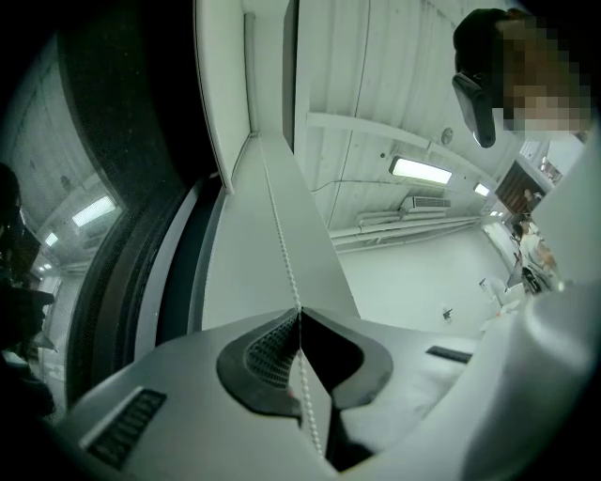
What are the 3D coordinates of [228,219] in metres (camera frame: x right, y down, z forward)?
(-0.159, -0.046, 0.291)

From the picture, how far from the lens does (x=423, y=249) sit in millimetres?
2218

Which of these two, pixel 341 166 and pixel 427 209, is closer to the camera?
pixel 341 166

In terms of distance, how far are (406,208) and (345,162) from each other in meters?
1.332

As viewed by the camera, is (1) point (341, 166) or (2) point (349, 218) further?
(2) point (349, 218)

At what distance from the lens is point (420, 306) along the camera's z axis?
1.725 meters

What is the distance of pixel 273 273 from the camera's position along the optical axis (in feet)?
0.721

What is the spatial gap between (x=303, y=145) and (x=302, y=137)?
64mm

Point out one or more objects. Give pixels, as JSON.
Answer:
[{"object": "beads", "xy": [290, 272]}]

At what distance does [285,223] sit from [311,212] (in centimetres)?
6.8

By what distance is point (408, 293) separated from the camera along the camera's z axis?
183.6cm

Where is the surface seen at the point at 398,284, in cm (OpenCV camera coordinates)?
(153.4, 69.1, 191.5)

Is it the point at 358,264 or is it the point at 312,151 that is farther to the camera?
the point at 358,264

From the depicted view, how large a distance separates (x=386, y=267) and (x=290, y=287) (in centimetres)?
233.6

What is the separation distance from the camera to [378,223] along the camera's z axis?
1908 mm

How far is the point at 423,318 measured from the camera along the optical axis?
1629 mm

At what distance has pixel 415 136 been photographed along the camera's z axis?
3.421ft

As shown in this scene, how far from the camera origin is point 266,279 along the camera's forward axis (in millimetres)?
213
